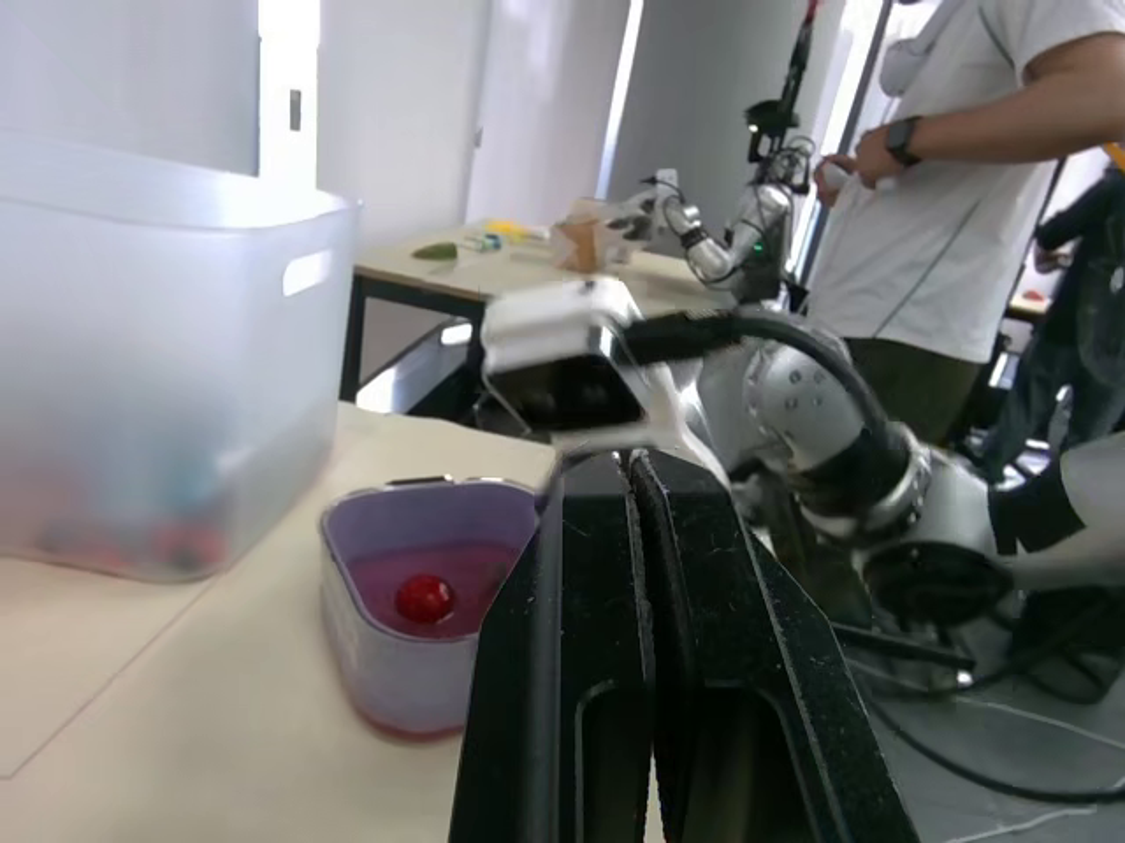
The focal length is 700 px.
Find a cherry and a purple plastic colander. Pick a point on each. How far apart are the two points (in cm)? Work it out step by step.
Cherry: at (424, 601), depth: about 39.6 cm
Purple plastic colander: at (463, 534), depth: about 46.6 cm
Gap across the image: about 2.9 cm
Depth gap = 46.6 - 39.6 = 7.0 cm
Distance = sqrt(gap across the image^2 + depth gap^2) = sqrt(2.9^2 + 7.0^2) = 7.6 cm
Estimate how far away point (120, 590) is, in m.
0.418
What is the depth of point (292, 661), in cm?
38.8
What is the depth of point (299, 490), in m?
0.535
